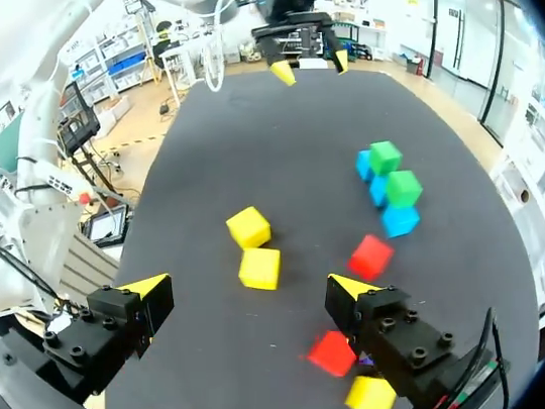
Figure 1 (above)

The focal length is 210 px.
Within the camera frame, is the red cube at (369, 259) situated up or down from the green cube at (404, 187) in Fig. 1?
down
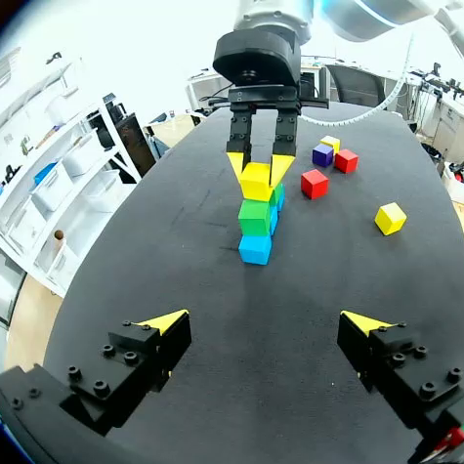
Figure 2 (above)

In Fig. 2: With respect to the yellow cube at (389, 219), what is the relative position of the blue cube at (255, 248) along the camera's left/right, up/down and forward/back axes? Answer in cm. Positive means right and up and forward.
-17.4, -3.6, -0.5
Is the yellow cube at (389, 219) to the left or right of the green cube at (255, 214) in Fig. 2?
right
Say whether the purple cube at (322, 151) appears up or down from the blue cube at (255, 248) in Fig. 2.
up
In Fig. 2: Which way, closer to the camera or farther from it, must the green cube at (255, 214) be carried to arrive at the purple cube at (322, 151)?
farther
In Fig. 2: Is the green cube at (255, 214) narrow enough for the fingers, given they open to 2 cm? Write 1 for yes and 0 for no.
0
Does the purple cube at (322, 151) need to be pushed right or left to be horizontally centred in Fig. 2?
left
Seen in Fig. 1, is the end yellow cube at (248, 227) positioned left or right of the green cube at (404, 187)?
left
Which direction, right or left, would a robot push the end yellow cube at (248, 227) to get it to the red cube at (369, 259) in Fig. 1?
right
